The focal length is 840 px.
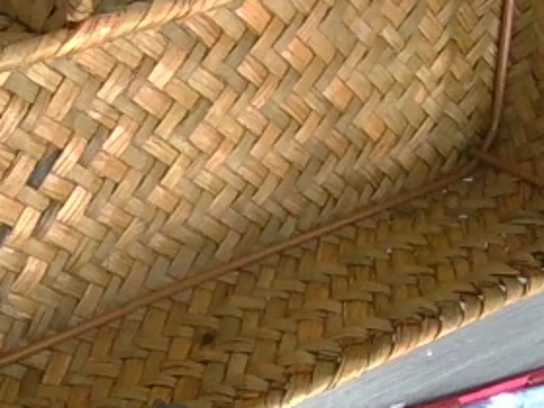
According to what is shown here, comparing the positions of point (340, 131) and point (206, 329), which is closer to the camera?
point (206, 329)

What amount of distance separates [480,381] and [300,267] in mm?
155

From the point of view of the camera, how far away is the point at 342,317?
0.24 metres

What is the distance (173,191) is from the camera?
237mm

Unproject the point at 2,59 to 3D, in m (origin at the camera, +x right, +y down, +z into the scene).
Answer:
(-0.045, -0.025, 0.140)

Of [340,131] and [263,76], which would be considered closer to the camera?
[263,76]

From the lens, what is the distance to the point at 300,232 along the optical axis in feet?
0.89

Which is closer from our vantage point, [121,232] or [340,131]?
[121,232]

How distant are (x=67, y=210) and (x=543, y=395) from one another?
260mm

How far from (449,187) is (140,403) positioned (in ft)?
0.44

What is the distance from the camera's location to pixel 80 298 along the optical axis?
9.05 inches

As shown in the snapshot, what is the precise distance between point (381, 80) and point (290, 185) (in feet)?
0.13

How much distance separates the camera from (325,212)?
276 mm

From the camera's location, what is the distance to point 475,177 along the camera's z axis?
29.9cm

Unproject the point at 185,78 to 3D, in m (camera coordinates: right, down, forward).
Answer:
(-0.023, -0.033, 0.227)

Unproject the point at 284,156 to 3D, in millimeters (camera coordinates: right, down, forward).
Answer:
(3, -14, 257)

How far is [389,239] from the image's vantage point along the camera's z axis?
0.27 meters

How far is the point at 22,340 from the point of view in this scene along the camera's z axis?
0.22 metres

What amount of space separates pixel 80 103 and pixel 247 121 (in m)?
0.05

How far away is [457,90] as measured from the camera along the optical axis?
0.29 meters

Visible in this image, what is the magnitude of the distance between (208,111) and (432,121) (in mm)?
84
